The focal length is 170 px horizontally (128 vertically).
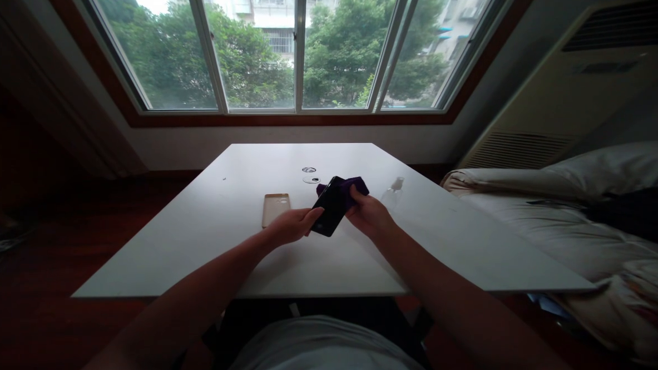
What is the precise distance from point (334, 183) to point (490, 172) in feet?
5.068

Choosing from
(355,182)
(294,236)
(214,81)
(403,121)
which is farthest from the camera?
(403,121)

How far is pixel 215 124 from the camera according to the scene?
4.966 ft

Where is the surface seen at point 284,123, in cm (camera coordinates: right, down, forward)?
(-45.2, -82.6, 166.9)

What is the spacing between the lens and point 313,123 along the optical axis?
68.93 inches

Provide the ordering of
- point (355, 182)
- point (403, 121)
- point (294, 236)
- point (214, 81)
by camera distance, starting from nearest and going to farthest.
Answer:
point (294, 236)
point (355, 182)
point (214, 81)
point (403, 121)

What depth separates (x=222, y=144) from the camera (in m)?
1.756

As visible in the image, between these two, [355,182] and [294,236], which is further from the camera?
[355,182]

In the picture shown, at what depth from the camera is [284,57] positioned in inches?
228.23

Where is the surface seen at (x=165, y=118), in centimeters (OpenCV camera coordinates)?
(-157.0, -85.0, 134.9)

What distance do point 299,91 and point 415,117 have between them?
125.9 centimetres

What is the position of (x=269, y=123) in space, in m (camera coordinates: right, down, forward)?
(-0.595, -0.828, 1.641)

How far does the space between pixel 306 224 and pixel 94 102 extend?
7.632 feet

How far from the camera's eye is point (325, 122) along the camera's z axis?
1.723m

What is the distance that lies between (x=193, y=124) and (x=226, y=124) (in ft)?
1.133

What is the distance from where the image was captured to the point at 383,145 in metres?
2.217

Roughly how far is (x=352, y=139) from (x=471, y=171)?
1059 mm

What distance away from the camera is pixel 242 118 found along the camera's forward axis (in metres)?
1.518

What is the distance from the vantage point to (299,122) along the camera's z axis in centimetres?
169.2

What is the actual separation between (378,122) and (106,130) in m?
2.737

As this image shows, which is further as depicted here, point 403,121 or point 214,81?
point 403,121

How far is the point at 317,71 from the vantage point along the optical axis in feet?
24.397
